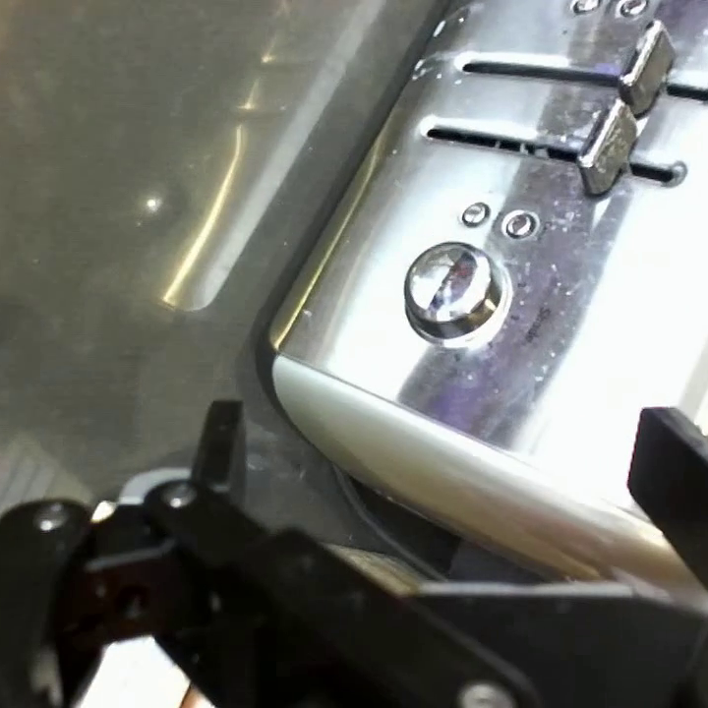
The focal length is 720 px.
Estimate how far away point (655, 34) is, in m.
0.26
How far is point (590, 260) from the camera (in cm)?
26.5
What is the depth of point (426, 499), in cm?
29.3
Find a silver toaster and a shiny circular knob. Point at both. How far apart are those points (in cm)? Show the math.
Silver toaster: pixel (628, 237), depth ≈ 26.1 cm
Shiny circular knob: pixel (453, 286), depth ≈ 27.9 cm
Gap in the image plane ≈ 6.2 cm
Depth gap = 27.9 - 26.1 = 1.8 cm
Total distance = sqrt(gap in the image plane^2 + depth gap^2) = sqrt(6.2^2 + 1.8^2) = 6.5 cm
